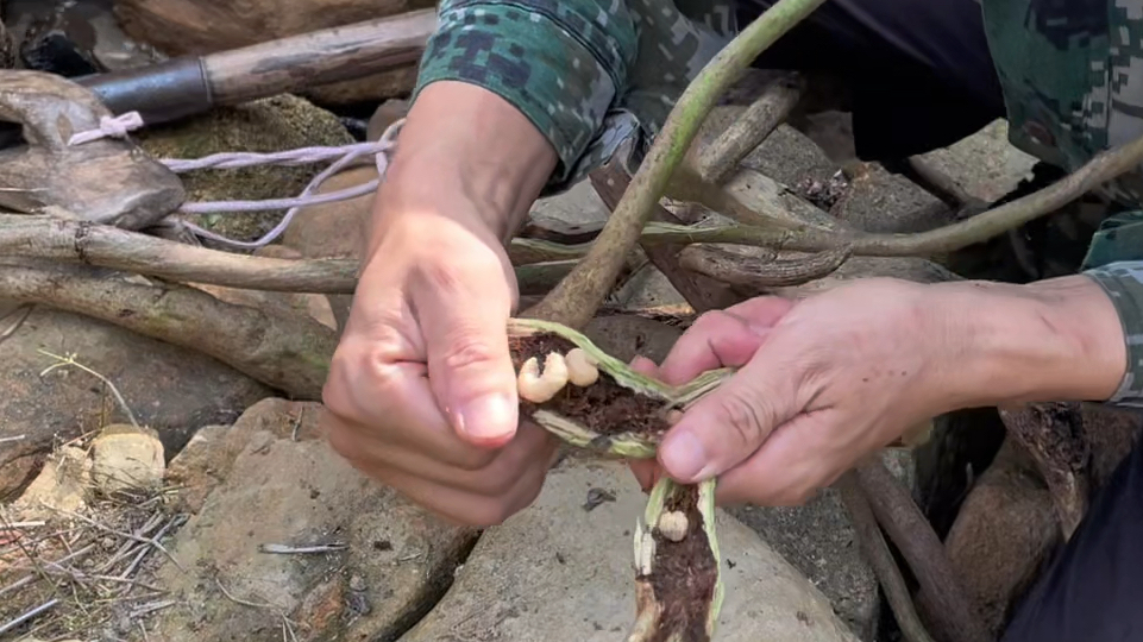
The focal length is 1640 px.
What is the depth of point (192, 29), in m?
0.808
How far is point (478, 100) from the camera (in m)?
0.533
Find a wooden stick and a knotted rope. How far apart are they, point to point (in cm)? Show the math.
Wooden stick: pixel (267, 67), depth ~ 75.7 cm
Knotted rope: pixel (263, 159), depth ~ 71.1 cm
Gap across the image ~ 4.8 cm
Depth gap = 75.7 - 71.1 = 4.6 cm
Total distance = sqrt(gap across the image**2 + depth gap**2) = sqrt(4.8**2 + 4.6**2) = 6.6 cm
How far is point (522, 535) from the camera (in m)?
0.575
